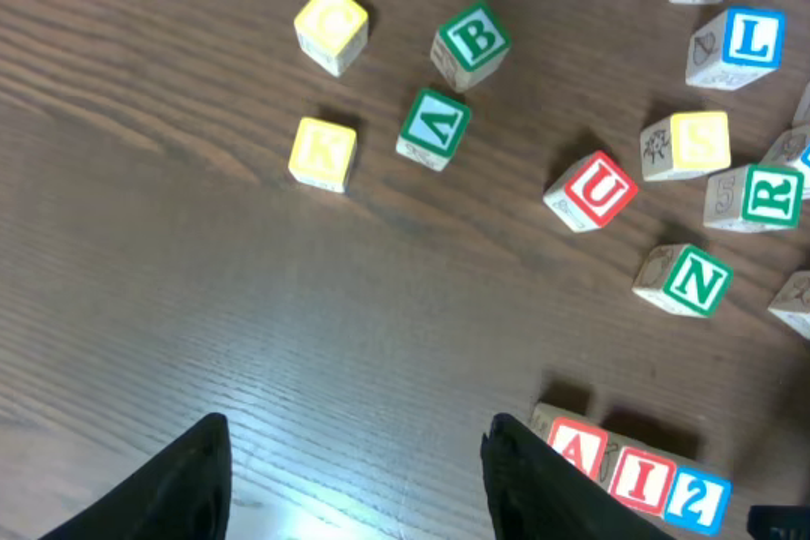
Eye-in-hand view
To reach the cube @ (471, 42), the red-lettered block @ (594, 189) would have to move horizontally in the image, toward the left.
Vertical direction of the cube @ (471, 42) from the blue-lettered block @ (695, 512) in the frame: up
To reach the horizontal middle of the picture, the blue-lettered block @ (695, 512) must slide left.
